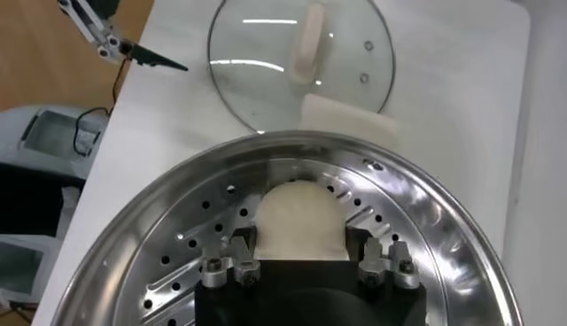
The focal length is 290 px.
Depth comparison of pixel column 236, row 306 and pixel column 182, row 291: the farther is pixel column 182, row 291.
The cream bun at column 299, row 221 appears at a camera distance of 9 in.
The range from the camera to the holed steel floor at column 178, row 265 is 10 in.
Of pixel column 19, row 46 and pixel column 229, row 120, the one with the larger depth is pixel column 19, row 46.
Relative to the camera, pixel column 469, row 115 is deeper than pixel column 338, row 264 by 11 in.
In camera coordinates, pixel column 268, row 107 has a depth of 16 in.
